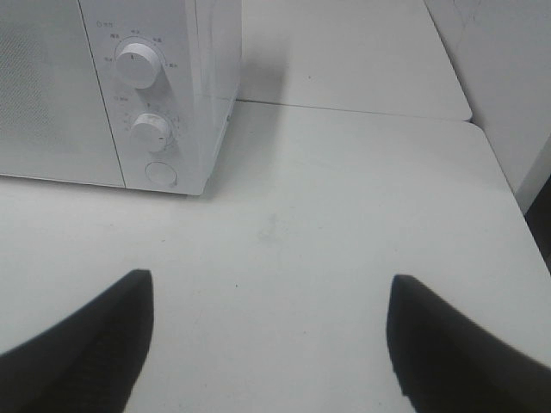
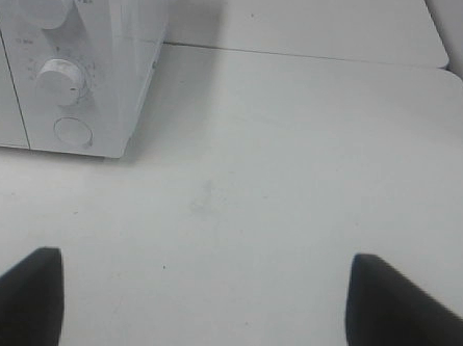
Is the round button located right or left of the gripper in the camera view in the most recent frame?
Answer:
left
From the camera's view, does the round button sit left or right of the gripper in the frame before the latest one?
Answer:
left
